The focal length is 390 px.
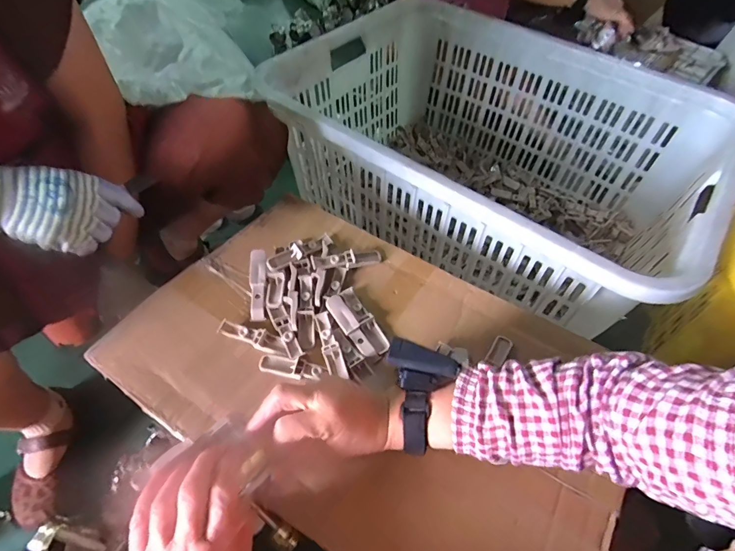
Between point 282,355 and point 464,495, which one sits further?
point 282,355

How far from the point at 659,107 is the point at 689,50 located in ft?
1.388

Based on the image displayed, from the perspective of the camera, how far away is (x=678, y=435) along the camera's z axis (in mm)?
250

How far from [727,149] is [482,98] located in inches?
20.99

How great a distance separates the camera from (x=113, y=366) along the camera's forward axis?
18.89 inches

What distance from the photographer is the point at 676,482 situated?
0.825 feet

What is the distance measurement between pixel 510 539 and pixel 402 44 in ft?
3.439

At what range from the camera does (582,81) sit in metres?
0.824

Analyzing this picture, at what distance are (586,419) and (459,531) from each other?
171mm

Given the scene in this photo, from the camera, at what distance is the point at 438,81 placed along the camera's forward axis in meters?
1.063

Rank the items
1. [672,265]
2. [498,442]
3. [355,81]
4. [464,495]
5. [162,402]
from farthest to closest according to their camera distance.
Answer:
1. [355,81]
2. [672,265]
3. [162,402]
4. [464,495]
5. [498,442]

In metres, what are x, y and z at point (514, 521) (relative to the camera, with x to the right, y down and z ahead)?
(0.143, 0.239, 0.379)

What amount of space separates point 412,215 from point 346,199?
0.178 meters

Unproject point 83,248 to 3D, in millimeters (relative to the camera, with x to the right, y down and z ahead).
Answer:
(-305, -29, 437)

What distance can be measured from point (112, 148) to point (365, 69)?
24.67 inches

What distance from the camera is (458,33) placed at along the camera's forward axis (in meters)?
0.938

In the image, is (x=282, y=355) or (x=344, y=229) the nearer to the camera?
(x=282, y=355)

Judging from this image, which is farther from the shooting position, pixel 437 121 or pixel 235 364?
pixel 437 121

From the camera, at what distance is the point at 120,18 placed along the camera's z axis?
1.273m

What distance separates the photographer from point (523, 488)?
1.293 ft

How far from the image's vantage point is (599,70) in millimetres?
800

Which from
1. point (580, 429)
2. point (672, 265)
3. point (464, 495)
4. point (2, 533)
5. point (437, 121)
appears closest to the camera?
point (580, 429)

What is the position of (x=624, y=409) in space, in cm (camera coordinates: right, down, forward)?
(19.3, 10.0, 28.8)
